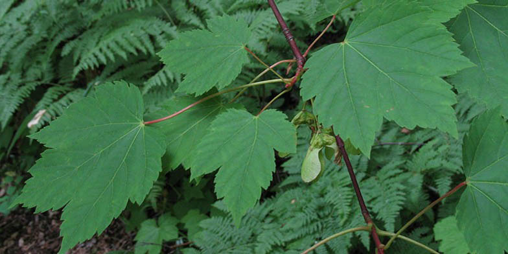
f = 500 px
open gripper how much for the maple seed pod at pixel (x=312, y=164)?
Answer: 1.3 centimeters
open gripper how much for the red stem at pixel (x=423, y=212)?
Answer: 0.2 centimeters
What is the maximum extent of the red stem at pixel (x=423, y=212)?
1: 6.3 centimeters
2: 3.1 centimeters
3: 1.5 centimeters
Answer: 1
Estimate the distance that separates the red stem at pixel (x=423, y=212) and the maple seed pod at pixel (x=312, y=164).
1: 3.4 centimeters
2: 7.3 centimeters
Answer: 2
